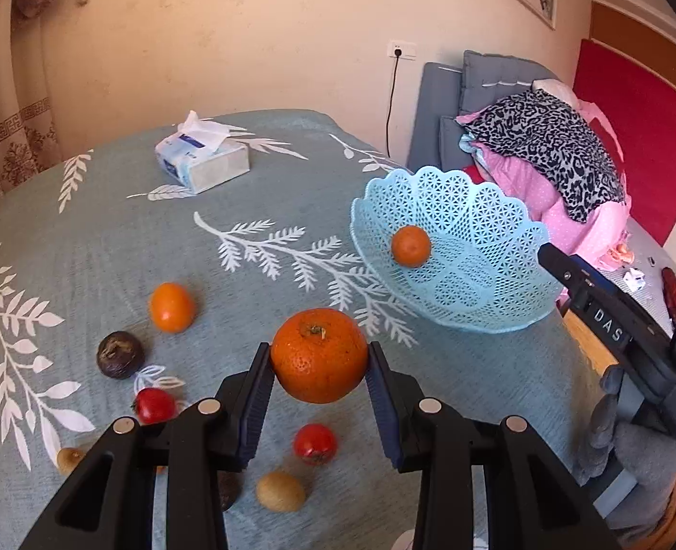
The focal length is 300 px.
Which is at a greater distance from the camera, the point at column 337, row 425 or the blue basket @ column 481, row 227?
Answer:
The blue basket @ column 481, row 227 is more distant.
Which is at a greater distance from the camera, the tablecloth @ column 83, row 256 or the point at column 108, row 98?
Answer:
The point at column 108, row 98 is more distant.
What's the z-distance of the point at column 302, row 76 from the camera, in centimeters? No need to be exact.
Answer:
Close to 102 centimeters.
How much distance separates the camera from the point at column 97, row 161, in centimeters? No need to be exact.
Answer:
Maybe 36 centimeters.
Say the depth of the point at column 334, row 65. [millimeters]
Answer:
1050 millimeters, roughly.
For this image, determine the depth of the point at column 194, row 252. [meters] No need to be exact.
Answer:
Around 0.27 meters.
